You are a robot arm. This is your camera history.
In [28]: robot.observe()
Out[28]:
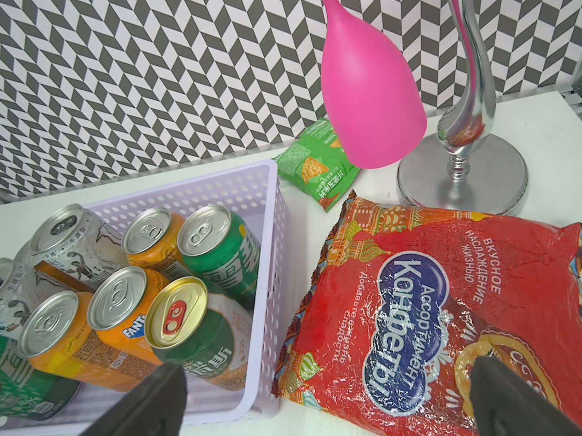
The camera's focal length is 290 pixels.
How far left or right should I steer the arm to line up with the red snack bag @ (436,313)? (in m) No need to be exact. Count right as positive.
0.10
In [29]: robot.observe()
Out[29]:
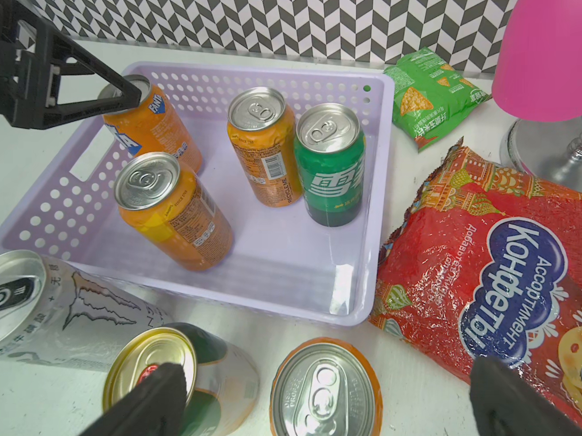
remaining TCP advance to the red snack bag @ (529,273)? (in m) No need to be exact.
0.14
